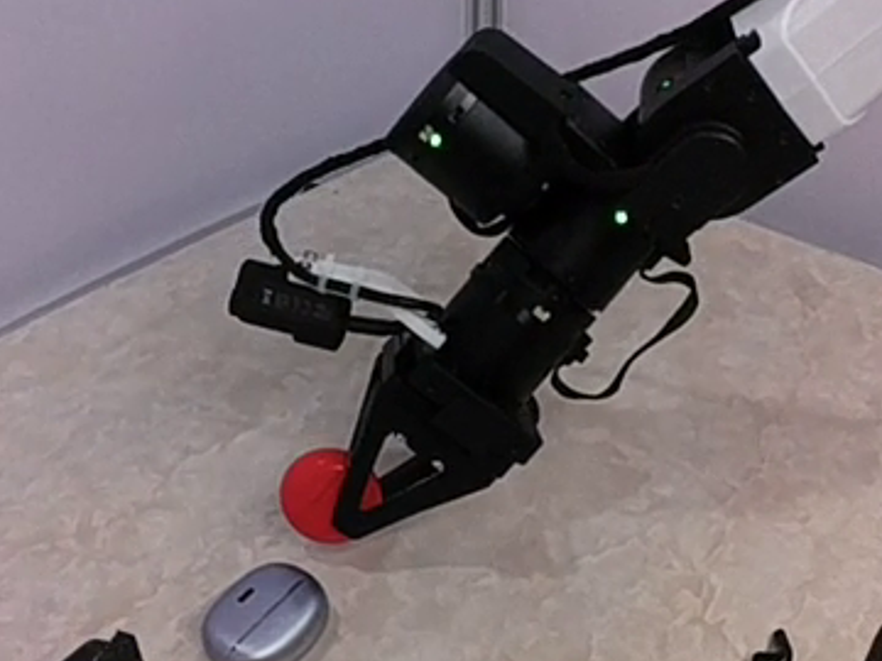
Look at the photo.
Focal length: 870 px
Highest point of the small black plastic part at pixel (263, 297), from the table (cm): 15
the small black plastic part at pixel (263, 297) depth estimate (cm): 37
